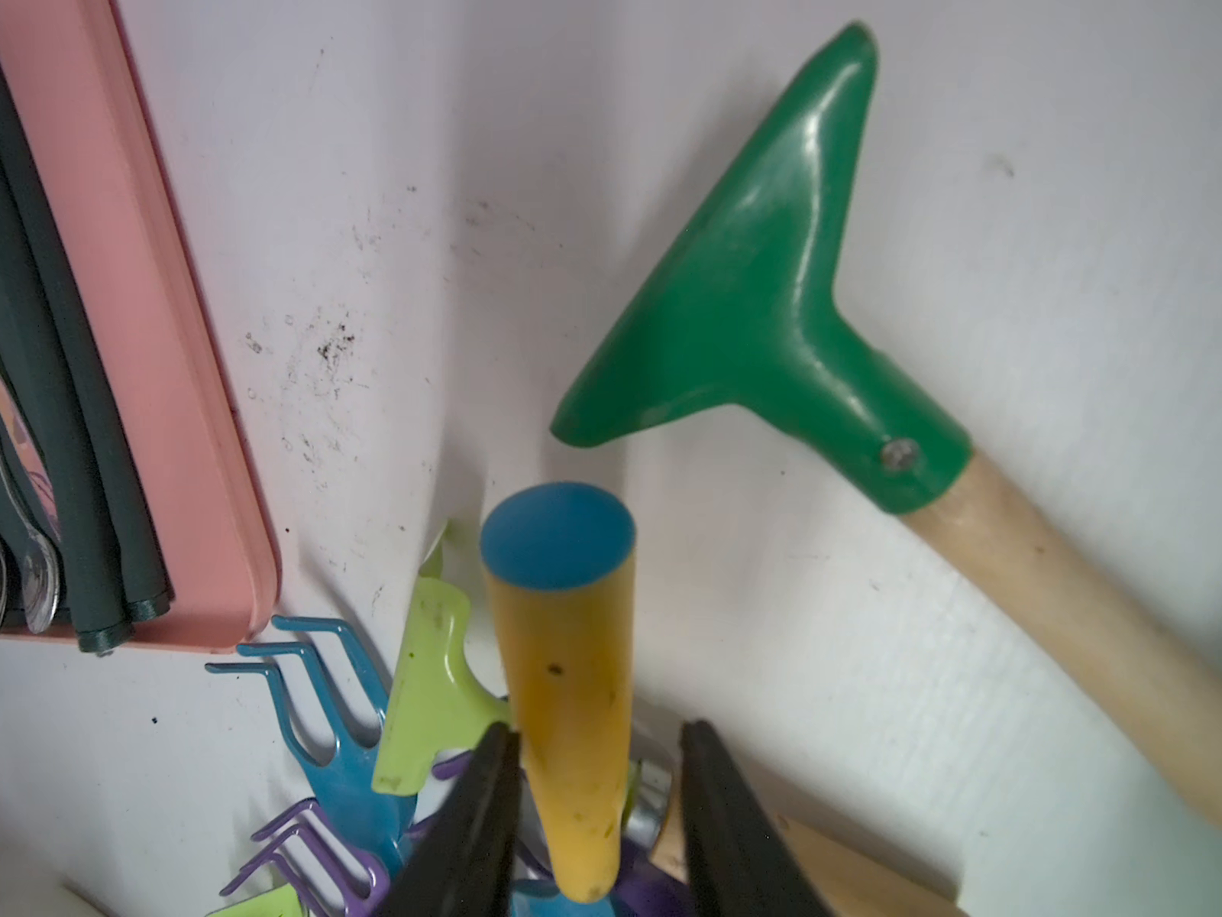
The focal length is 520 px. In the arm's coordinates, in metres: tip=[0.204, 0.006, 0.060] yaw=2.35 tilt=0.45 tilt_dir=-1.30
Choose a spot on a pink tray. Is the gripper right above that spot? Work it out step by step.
Pink tray: pixel (53, 40)
Spot straight below the gripper: (596, 746)
Gap right in the picture ≈ -0.223 m
Gap up in the picture ≈ 0.156 m
Picture right, in the arm's axes = (cos(yaw), sin(yaw)) = (cos(2.35), sin(2.35)) = (-0.703, 0.711)
Picture up, in the arm's axes = (-sin(yaw), cos(yaw)) = (-0.711, -0.703)
Move = gap right · picture right + gap up · picture up = -0.223 · (-0.703, 0.711) + 0.156 · (-0.711, -0.703) = (0.046, -0.268) m
New position = tip + move = (0.204, 0.006) + (0.046, -0.268) = (0.250, -0.262) m
Distance to move = √(0.046² + (-0.268)²) = 0.272 m
Lined up (within 0.02 m)? 0.272 ≥ 0.02, so no
